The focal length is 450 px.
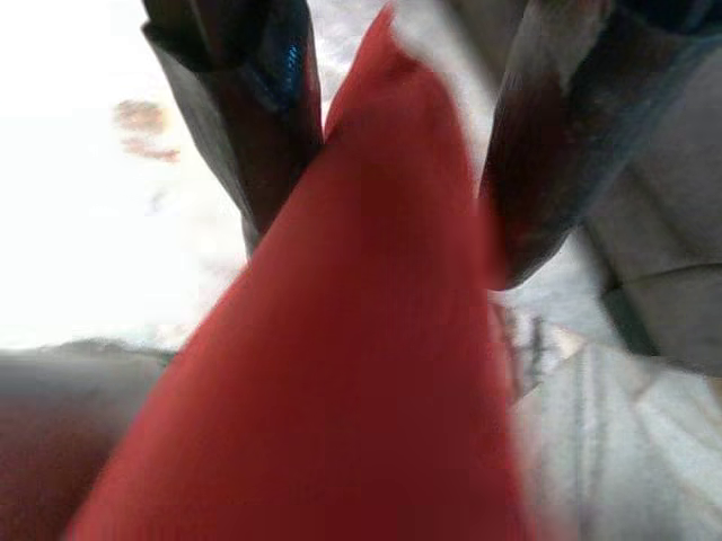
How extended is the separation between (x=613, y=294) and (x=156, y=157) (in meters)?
0.803

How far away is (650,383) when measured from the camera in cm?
84.4

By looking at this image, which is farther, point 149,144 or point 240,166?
point 149,144

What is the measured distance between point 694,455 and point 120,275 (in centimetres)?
104.6

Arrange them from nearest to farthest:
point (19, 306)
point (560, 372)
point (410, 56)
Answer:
point (410, 56) → point (19, 306) → point (560, 372)

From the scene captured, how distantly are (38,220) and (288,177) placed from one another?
64.8cm

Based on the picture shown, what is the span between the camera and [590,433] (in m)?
0.780

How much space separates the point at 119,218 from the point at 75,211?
0.175ft

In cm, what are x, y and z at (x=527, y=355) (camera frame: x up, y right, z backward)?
(-13.9, 28.4, -77.1)

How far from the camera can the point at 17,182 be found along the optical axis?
1.854 feet

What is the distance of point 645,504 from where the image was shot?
786 millimetres

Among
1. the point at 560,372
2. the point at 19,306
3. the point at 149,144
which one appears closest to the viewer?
the point at 19,306

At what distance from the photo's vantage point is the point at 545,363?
2.559ft

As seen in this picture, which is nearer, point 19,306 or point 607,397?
point 19,306

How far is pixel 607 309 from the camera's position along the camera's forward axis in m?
0.831

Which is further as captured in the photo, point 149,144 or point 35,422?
point 149,144

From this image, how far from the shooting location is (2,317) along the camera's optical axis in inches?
20.83

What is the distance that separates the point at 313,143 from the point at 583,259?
904 mm

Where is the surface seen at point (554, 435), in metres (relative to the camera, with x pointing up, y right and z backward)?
(-0.274, 0.326, -0.757)

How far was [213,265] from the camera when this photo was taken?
0.621m

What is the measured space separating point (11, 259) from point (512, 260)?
0.660 m

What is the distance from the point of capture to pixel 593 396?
2.620ft

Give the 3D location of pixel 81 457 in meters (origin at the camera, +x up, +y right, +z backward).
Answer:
(-0.023, -0.036, -0.055)
